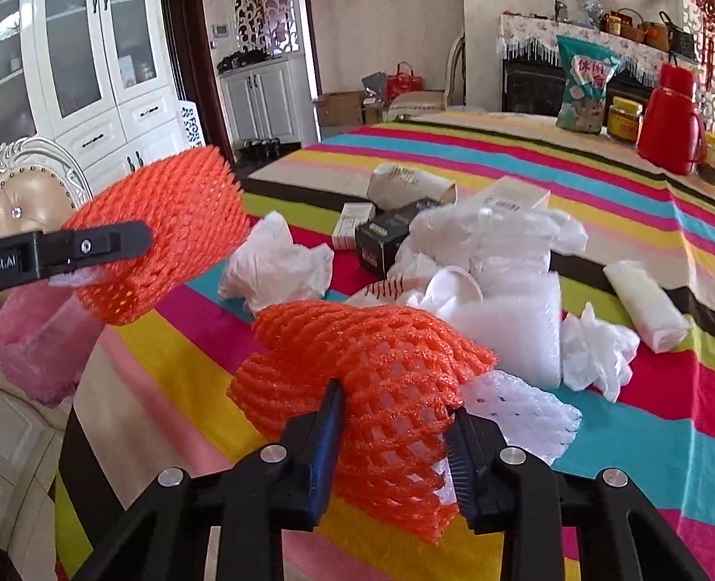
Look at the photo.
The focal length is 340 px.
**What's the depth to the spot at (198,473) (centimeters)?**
16.9

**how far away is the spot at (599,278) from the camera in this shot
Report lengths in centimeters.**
25.2

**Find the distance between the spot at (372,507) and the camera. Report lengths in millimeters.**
108

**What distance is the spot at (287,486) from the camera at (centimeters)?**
6.9

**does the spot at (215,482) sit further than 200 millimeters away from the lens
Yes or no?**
No

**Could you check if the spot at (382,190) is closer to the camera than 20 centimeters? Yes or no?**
No

